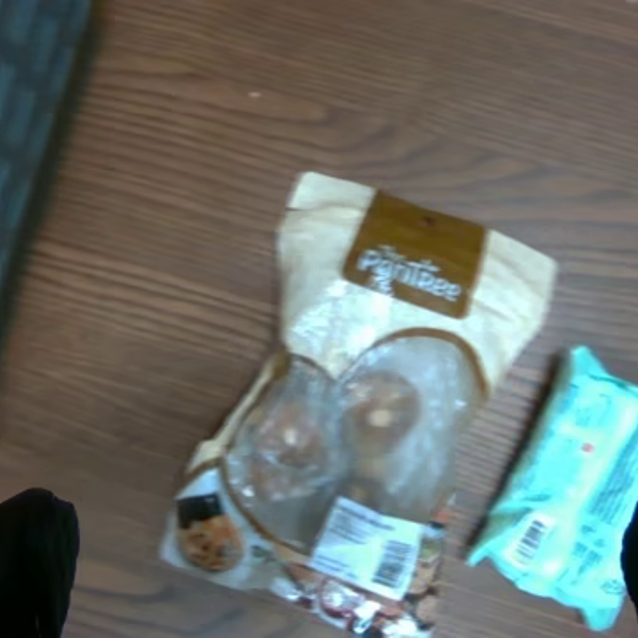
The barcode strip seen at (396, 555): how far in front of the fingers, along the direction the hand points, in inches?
5.1 in.
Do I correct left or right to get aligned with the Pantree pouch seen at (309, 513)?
Left.
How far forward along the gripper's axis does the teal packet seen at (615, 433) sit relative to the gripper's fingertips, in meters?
0.168 m.
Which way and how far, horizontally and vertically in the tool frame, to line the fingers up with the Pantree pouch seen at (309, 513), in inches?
Left: 0.7 in and down: 5.4 in.
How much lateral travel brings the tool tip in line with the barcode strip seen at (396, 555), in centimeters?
Right: 2.6 cm.
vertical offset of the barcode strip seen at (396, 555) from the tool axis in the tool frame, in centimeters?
Down: 15.3 cm.
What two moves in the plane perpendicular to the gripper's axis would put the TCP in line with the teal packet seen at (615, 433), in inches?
Right: 5.5 in and down: 4.3 in.
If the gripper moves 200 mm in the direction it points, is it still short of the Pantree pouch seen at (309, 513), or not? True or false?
False.
